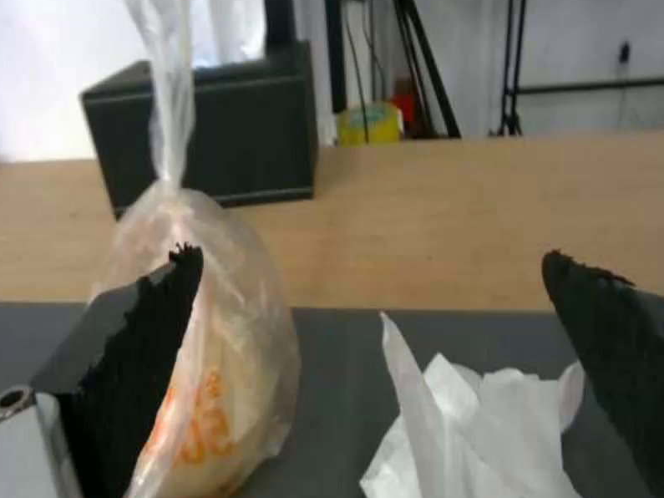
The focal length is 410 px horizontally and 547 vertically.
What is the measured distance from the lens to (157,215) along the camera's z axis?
0.172m

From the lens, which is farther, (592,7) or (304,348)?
(592,7)

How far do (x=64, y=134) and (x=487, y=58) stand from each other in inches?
97.50

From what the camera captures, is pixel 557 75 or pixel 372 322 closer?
pixel 372 322

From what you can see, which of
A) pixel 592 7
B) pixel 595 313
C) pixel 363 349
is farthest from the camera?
pixel 592 7

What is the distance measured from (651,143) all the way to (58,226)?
0.615 m

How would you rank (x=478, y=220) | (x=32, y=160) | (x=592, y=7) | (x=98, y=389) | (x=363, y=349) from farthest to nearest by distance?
(x=592, y=7) > (x=32, y=160) > (x=478, y=220) > (x=363, y=349) > (x=98, y=389)

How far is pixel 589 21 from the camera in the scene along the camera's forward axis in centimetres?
236.4

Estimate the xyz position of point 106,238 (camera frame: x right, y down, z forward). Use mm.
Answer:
(-206, -7, 375)

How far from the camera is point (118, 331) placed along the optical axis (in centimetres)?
8.1

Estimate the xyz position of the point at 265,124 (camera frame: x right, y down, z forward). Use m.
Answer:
(-0.059, -0.083, 0.364)

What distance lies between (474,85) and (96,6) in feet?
8.093

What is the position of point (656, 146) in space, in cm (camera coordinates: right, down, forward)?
(33.8, -8.0, 41.7)

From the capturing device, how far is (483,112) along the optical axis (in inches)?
103.65

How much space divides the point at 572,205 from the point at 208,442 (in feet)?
1.069

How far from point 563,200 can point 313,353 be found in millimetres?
253

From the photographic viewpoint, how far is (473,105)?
2.627 metres

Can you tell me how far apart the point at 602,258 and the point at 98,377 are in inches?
12.54

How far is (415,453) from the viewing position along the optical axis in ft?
0.405

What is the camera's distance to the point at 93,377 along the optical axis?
0.072 metres

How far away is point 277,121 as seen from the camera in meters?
0.364

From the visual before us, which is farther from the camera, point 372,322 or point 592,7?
point 592,7

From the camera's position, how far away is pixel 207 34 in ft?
1.291
